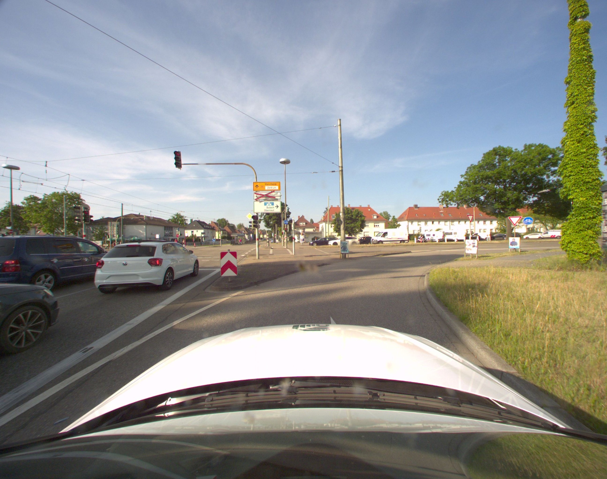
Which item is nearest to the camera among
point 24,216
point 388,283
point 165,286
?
point 165,286

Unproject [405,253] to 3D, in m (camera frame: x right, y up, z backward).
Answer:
(8.70, -1.34, -20.18)

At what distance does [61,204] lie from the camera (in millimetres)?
58034

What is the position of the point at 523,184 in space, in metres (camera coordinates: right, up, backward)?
(30.92, 7.61, -32.57)

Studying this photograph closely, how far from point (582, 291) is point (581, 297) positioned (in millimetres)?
551

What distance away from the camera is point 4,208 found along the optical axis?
4521 centimetres

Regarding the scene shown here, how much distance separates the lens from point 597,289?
539cm

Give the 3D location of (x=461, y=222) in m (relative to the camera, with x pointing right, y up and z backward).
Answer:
(51.76, 5.13, -76.56)

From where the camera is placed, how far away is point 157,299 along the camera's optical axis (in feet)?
18.4

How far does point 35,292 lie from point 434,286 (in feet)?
25.9

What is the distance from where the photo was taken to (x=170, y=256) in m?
7.01

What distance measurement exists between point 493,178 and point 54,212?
94693 mm

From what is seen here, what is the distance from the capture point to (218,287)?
6791mm

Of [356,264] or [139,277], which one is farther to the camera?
[356,264]

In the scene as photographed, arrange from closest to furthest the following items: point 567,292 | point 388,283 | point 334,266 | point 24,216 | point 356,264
point 567,292 → point 388,283 → point 334,266 → point 356,264 → point 24,216

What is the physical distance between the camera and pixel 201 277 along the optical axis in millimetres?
8906

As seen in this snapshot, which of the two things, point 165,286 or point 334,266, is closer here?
point 165,286

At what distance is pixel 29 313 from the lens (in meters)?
3.14

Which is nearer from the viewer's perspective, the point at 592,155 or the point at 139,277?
the point at 139,277

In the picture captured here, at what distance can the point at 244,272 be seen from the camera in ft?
29.3

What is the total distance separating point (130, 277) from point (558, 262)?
1425cm

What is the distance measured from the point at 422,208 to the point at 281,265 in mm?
79752

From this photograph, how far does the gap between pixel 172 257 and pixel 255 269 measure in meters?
3.57
